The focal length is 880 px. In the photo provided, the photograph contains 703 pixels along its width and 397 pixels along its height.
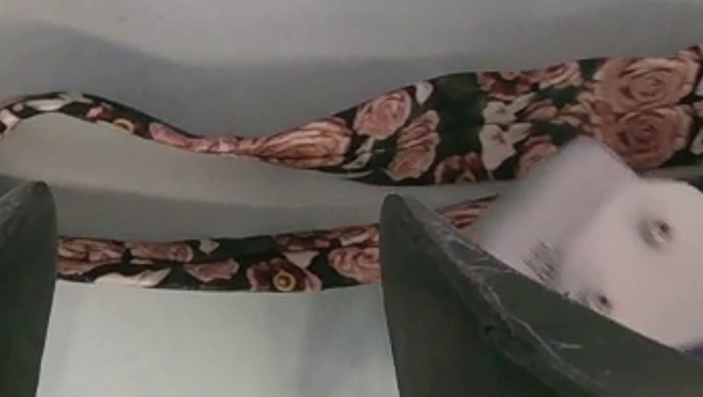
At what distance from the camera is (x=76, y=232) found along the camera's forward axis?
0.28m

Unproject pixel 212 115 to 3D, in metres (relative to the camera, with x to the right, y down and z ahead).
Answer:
(-0.047, -0.027, 0.288)

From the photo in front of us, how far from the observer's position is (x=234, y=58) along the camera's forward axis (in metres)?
0.28

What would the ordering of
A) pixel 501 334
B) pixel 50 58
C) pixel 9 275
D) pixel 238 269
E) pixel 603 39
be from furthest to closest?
pixel 603 39, pixel 238 269, pixel 50 58, pixel 9 275, pixel 501 334

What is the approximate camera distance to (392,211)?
143 millimetres

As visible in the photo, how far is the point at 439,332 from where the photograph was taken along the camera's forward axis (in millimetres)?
113

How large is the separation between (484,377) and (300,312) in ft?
0.74

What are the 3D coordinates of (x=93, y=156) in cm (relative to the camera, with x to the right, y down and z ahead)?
(-8.4, -1.3, 27.9)

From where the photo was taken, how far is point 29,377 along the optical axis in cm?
13.2

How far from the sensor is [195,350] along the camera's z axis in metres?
0.31

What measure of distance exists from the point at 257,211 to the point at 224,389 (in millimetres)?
66

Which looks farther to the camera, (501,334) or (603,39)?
(603,39)

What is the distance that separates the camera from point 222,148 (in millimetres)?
284

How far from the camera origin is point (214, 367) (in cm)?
31.3

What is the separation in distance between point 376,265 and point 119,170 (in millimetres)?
93

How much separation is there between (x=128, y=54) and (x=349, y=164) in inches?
3.22

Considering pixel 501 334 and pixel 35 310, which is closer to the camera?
pixel 501 334

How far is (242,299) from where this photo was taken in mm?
309

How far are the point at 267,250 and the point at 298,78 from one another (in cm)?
5.9

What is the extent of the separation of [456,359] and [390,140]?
0.636ft

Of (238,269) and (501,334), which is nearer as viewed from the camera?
(501,334)

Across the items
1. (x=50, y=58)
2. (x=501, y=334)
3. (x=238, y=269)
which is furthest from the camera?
(x=238, y=269)

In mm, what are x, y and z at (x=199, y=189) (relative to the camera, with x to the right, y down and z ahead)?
(-51, -3, 293)
